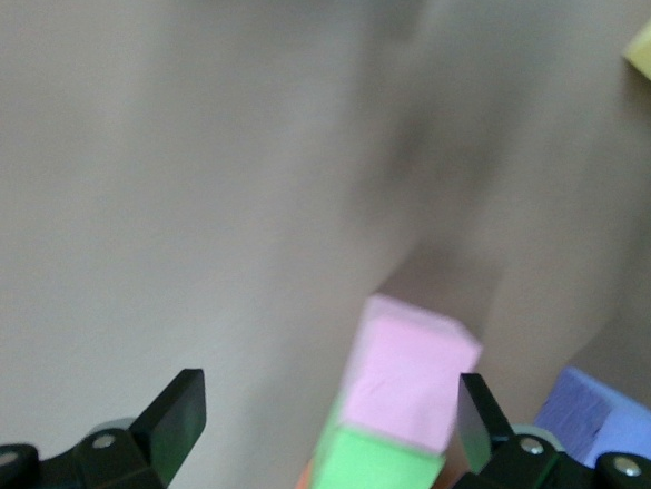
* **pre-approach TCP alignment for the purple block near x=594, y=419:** 14.2 cm to the right and 4.9 cm down
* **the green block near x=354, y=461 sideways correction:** 0.8 cm to the right
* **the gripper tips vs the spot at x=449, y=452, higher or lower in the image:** higher
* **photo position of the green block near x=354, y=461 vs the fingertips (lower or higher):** lower
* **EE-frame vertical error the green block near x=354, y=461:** 5.8 cm down
